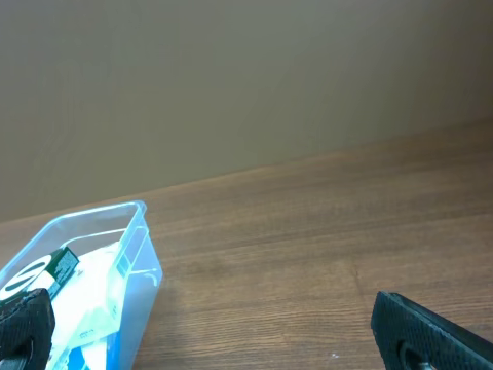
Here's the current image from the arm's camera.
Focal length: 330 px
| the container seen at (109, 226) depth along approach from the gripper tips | 27.3 cm. |
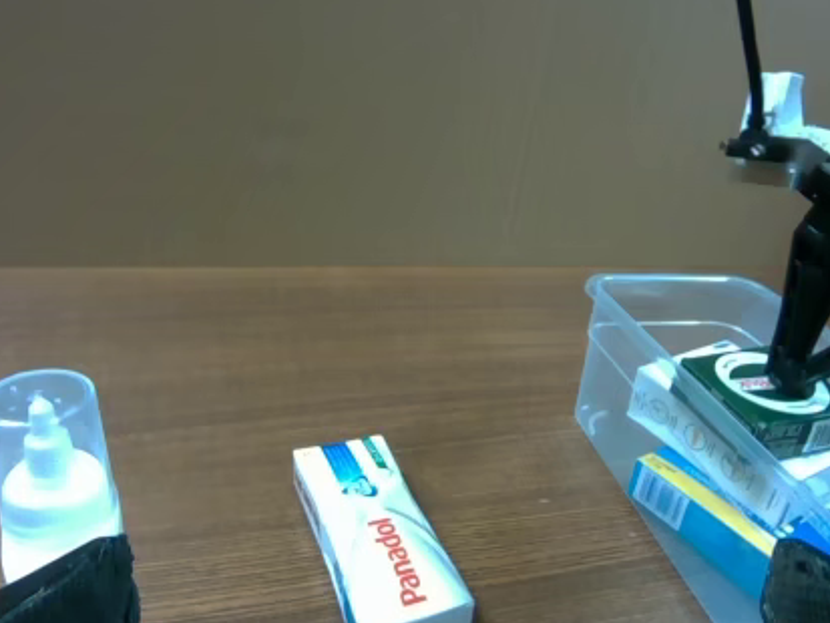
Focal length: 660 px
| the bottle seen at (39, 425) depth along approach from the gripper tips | 8.2 cm. |
